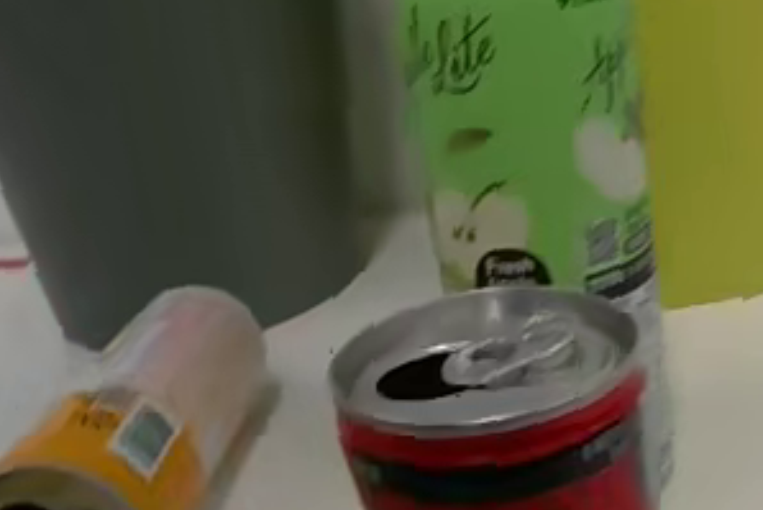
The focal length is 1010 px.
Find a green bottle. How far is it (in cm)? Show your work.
Position in the image: (523, 75)
Edges: (419, 140), (642, 108)
Span in pixels = sqrt((642 - 419)^2 + (140 - 108)^2) = 225 px
Physical span: about 5.9 cm
Depth = focal length * physical span / span in pixels = 1010 * 5.9 / 225 = 26.5 cm
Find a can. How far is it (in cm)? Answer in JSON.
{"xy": [500, 485], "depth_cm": 14.8}
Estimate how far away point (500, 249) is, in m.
0.263
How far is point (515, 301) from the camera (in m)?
0.186
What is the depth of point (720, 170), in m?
0.411
